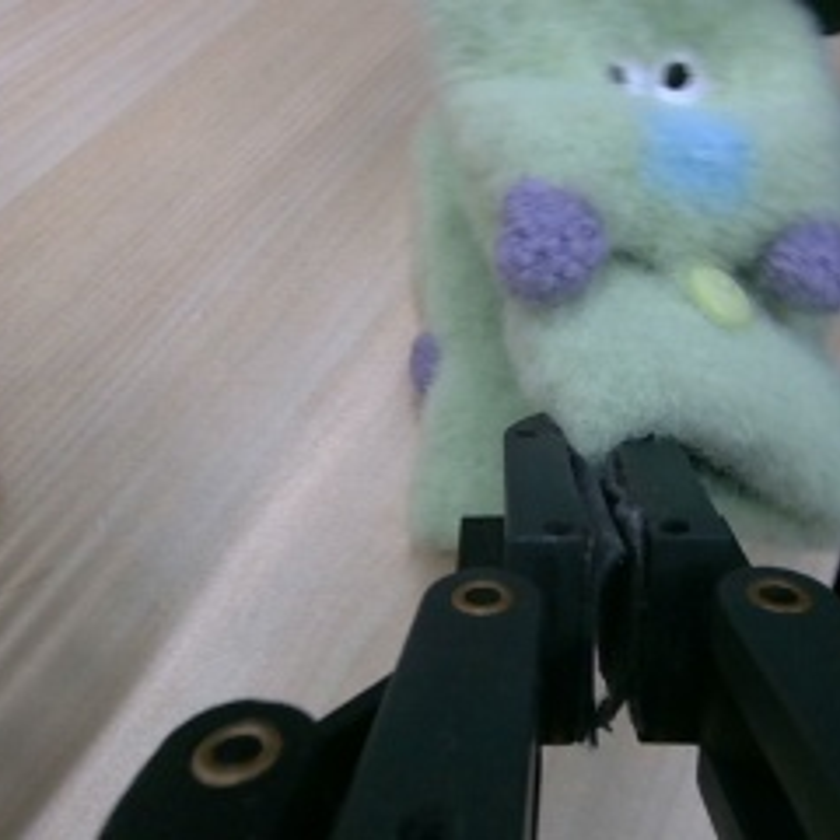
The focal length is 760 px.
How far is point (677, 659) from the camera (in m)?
0.08
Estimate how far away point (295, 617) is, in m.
0.13
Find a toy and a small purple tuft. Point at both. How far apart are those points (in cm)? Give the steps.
Toy: at (642, 145), depth ≈ 11.1 cm
Small purple tuft: at (551, 243), depth ≈ 10.6 cm
Difference in the image plane ≈ 2.1 cm
Depth difference = 11.1 - 10.6 = 0.5 cm
Total distance = sqrt(difference in the image plane^2 + depth difference^2) = sqrt(2.1^2 + 0.5^2) = 2.2 cm
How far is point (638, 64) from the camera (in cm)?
11.7
